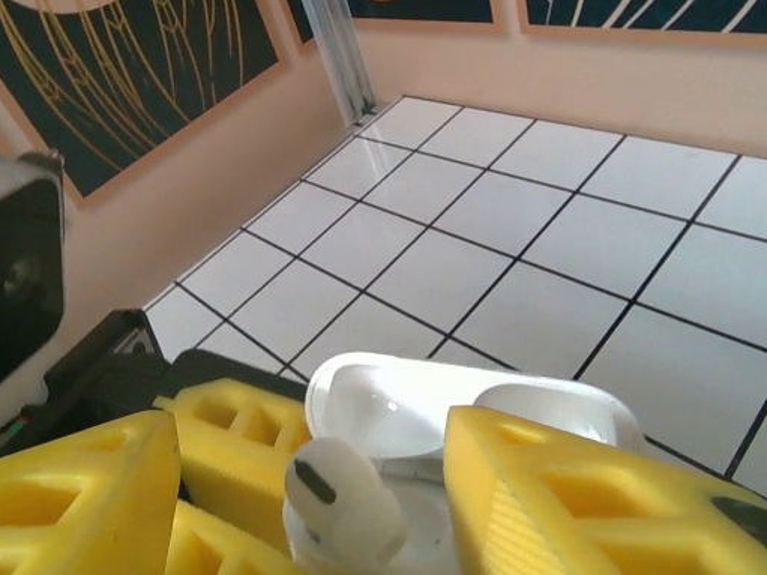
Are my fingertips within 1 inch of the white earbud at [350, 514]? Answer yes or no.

Yes.

